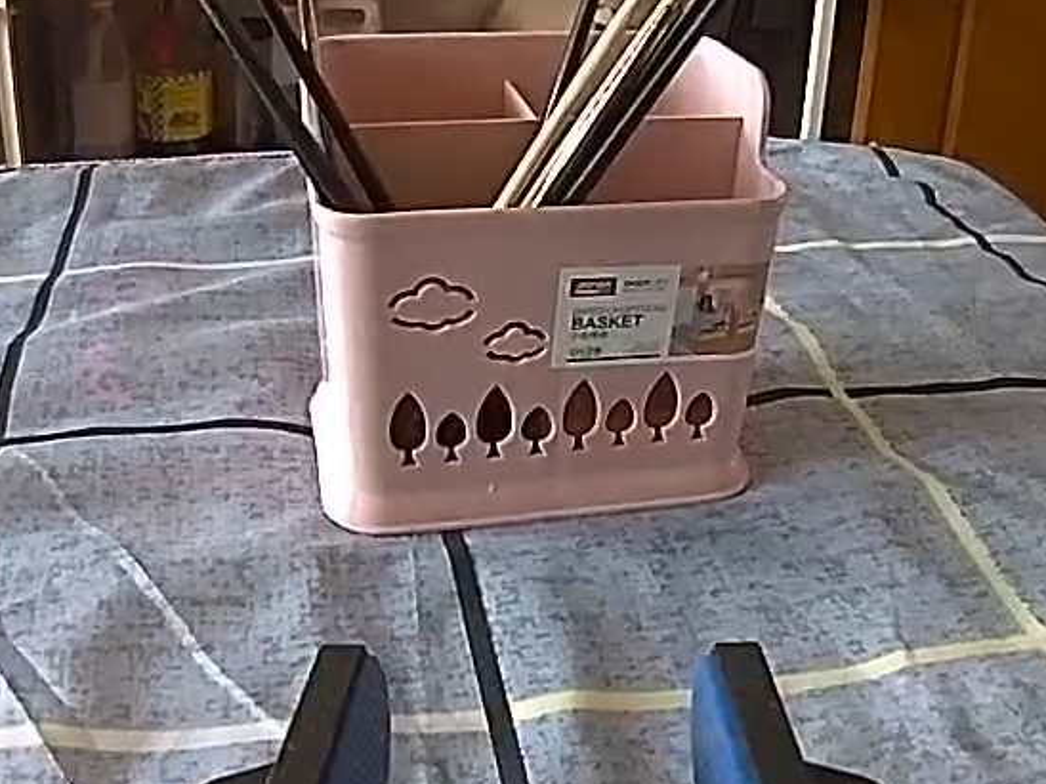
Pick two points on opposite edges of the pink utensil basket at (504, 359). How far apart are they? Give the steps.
True size ≈ 14.0 cm
Edges: (317, 281), (765, 286)
Size in pixels = √((765 − 317)² + (286 − 281)²) = 448 px
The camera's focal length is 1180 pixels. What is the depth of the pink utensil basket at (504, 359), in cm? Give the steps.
Depth = focal length × true size / size in pixels = 1180 × 14.0 / 448 = 36.9 cm
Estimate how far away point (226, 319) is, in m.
0.489
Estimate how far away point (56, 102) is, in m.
1.493
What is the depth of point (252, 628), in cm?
32.6
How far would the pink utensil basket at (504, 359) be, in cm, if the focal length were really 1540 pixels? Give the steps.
Depth = focal length × true size / size in pixels = 1540 × 14.0 / 448 = 48.1 cm
